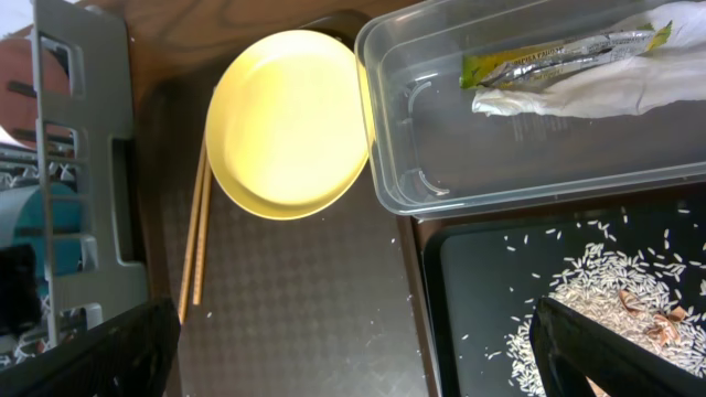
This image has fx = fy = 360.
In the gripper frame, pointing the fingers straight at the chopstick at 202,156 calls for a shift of 0.167m to the left and 0.053m down.
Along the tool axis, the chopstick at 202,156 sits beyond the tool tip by 0.310m.
